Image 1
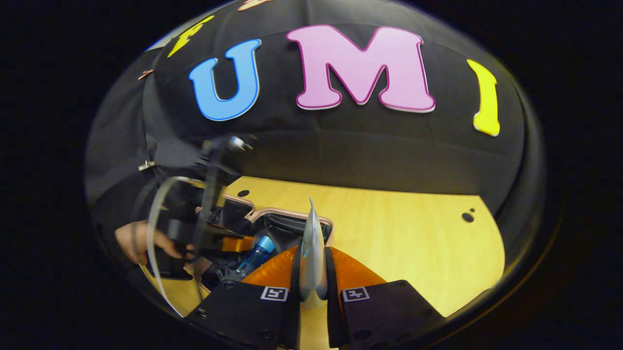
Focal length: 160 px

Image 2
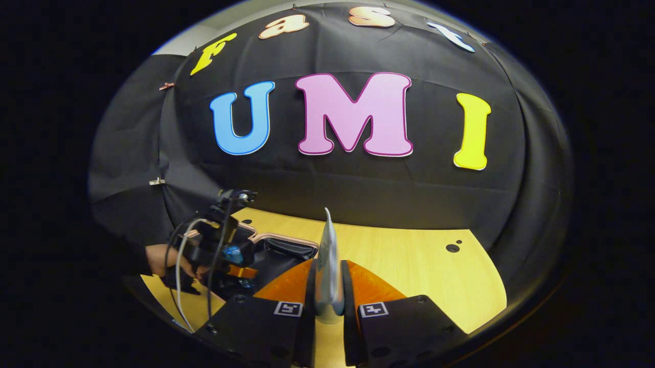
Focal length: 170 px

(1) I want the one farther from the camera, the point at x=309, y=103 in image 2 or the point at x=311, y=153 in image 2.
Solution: The point at x=311, y=153 in image 2, by depth.
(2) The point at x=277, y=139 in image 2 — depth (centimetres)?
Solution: That's 53.7 cm.
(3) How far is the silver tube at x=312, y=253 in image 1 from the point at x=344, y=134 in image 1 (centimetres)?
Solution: Somewhere around 38.6 cm.
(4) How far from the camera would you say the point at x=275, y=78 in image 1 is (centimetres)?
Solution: 33.5 cm from the camera.
